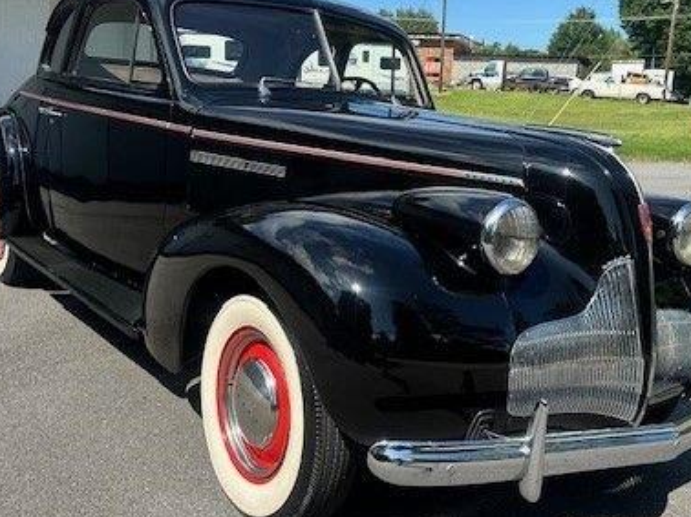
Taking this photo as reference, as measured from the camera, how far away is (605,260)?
2.66m

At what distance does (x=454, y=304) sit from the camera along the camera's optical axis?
2.42 metres

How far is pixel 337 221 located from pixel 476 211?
0.43 m

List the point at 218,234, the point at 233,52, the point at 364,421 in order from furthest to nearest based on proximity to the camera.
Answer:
1. the point at 233,52
2. the point at 218,234
3. the point at 364,421

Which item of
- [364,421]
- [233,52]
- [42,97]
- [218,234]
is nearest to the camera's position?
[364,421]

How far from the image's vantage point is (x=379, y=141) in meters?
2.99

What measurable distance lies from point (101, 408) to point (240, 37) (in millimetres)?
1683

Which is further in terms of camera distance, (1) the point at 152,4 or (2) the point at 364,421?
(1) the point at 152,4

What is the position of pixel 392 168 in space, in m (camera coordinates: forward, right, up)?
(2.94, 0.16, 0.30)

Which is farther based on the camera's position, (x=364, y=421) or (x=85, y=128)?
(x=85, y=128)

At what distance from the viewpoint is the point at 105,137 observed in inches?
160

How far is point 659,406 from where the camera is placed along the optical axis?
2.86m

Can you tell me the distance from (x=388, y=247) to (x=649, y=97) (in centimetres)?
5275

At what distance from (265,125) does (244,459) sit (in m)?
1.20

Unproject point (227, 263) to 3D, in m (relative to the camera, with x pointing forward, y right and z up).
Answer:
(2.82, -0.38, -0.02)

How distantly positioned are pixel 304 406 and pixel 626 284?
1.04m

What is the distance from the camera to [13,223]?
4924mm

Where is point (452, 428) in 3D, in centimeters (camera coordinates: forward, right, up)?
(238, 29, -46)

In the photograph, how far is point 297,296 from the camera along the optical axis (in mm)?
2512

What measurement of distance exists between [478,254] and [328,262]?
429mm

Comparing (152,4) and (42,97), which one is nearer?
(152,4)

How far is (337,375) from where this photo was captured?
2.40 m

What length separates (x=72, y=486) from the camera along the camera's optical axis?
296 cm
